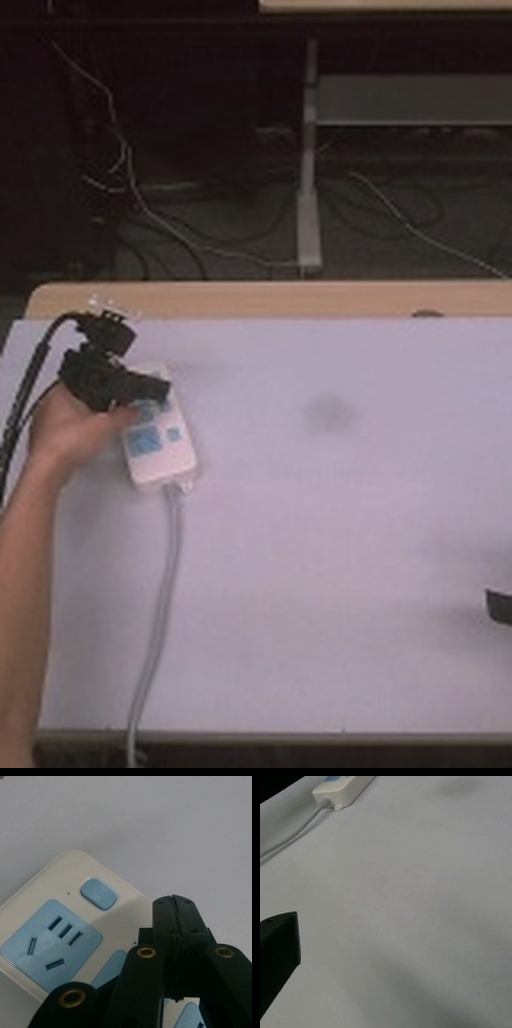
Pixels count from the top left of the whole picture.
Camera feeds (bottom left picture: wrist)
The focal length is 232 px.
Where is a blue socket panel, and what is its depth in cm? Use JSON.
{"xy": [52, 945], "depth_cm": 10.7}
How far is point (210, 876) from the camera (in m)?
0.17
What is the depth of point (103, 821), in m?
0.17
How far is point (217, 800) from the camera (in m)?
0.21
